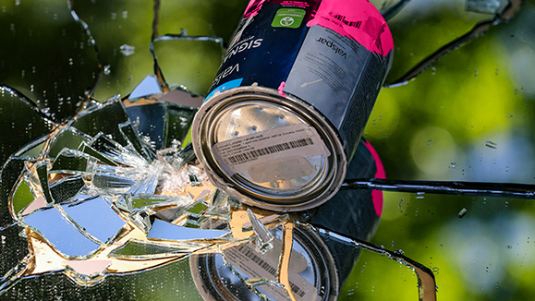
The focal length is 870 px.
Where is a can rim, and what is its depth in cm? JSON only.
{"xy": [258, 191], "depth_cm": 62.0}
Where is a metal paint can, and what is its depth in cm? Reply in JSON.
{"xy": [294, 94], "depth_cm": 56.7}
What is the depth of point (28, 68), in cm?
71.2
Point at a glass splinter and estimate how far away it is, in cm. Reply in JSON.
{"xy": [261, 234], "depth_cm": 60.6}
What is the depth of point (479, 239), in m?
0.619
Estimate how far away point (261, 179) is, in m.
0.615
